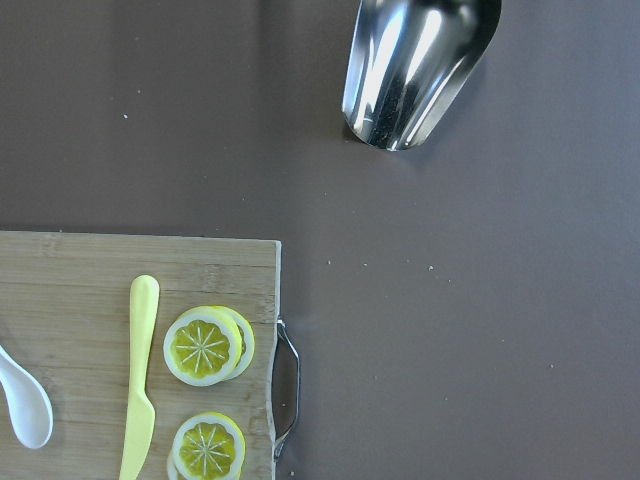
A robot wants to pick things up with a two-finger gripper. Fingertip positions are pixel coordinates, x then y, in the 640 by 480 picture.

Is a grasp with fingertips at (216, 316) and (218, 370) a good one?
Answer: No

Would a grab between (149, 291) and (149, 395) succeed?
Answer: No

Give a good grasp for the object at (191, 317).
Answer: [[175, 302], [244, 387]]

